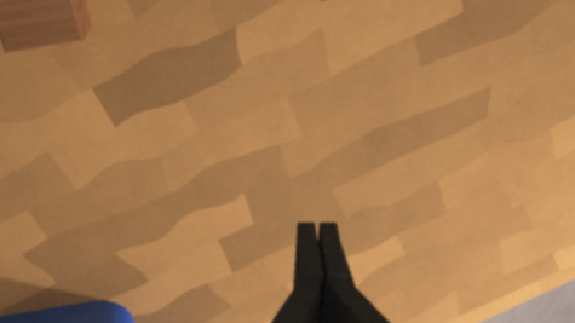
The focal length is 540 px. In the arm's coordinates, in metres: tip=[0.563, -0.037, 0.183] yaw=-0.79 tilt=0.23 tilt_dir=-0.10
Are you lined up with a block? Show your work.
Block: at (39, 10)
Where the gripper would land: (229, 92)
Error right in the picture ≈ -0.090 m
Error up in the picture ≈ 0.053 m
Picture right, in the arm's axes = (cos(yaw), sin(yaw)) = (cos(-0.79), sin(-0.79)) = (0.704, -0.710)
Picture up, in the arm's axes = (-sin(yaw), cos(yaw)) = (0.710, 0.704)
Move = error right × picture right + error up × picture up = -0.090 × (0.704, -0.710) + 0.053 × (0.710, 0.704) = (-0.026, 0.101) m
New position = tip + move = (0.563, -0.037) + (-0.026, 0.101) = (0.537, 0.064) m
Distance to move = √((-0.026)² + 0.101²) = 0.104 m
Lined up (within 0.02 m)? 0.104 ≥ 0.02, so no
